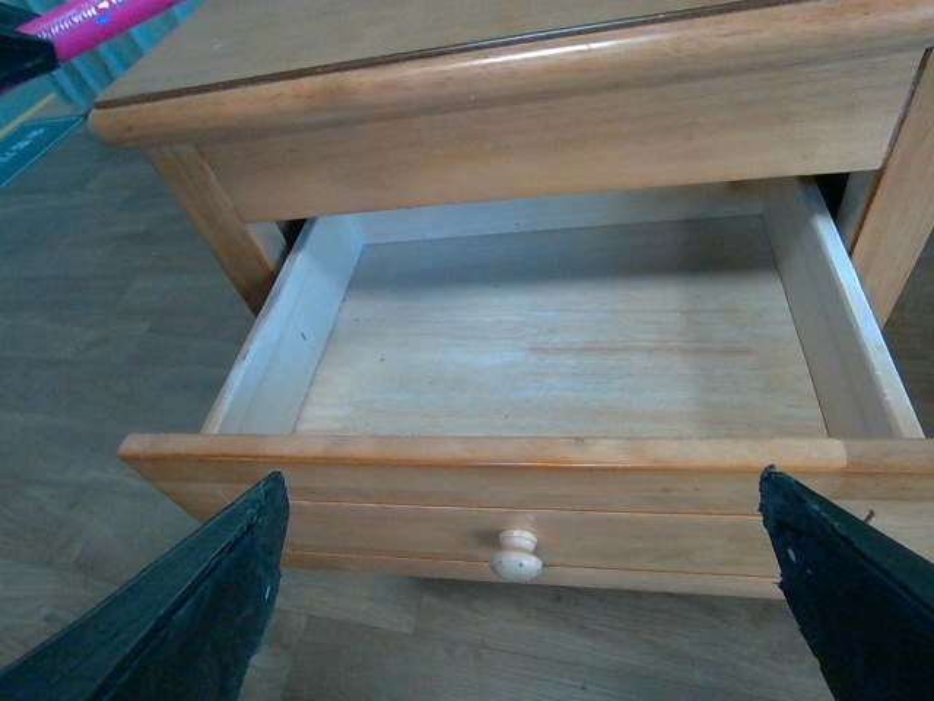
Operator: To get the tool pointing straight at the round knob at pixel <514, 562>, which way do I go and by how much? Answer in a sentence.
Robot: To line the gripper up with the round knob at pixel <514, 562>, it should move 0.5 inches right and 5.8 inches down.
Operator: How far away from the fingertips is the drawer at pixel <581, 371>? Reply in plain English.
Robot: Distance from the fingertips to the drawer at pixel <581, 371>: 11.5 inches.
Operator: Is the round knob at pixel <514, 562> still farther away than 2 inches along the line the tool tip is pointing? Answer yes or no.
Robot: yes
